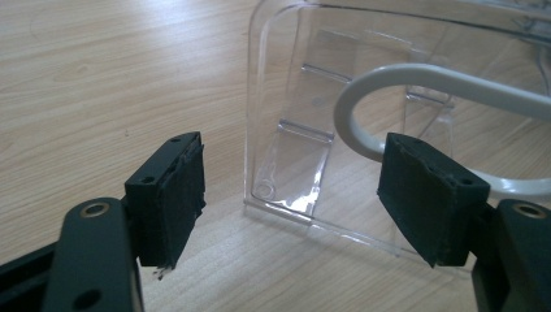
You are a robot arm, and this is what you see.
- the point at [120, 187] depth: 190 mm
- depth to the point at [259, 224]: 184 mm
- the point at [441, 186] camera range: 75 mm
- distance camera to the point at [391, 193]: 98 mm
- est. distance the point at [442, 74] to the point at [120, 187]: 193 mm
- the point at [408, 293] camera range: 168 mm
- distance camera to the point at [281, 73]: 269 mm
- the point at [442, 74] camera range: 90 mm
